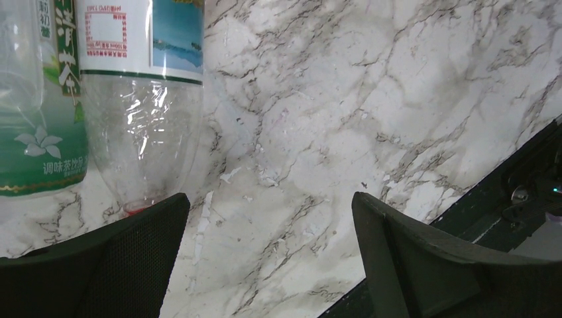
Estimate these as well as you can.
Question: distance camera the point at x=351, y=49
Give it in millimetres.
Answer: Around 241 mm.

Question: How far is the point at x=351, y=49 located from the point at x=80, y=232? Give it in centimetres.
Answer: Approximately 24.9 cm.

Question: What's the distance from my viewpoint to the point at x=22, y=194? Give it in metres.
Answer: Estimated at 0.133 m.

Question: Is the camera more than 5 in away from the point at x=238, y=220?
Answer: yep

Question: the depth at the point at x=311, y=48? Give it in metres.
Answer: It's roughly 0.229 m from the lens.

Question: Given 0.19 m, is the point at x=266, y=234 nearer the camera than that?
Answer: nope

